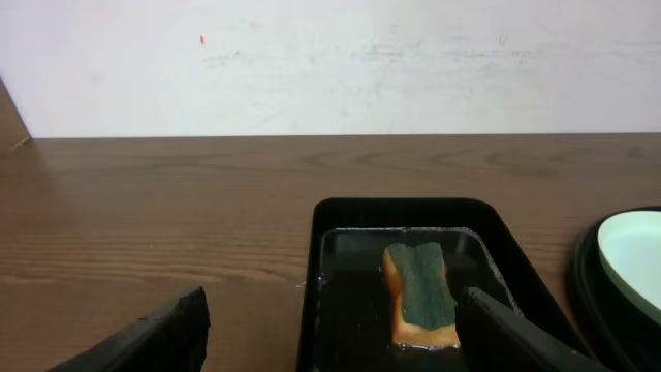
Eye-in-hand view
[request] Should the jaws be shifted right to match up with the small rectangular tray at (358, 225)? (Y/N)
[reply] Y.
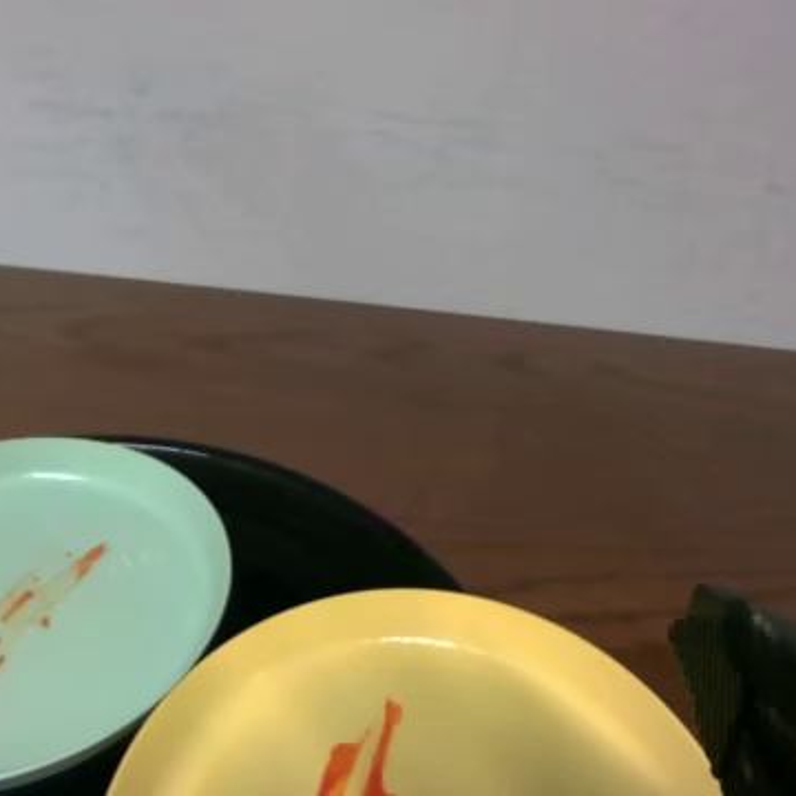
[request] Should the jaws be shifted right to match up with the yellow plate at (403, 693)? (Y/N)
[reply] Y.
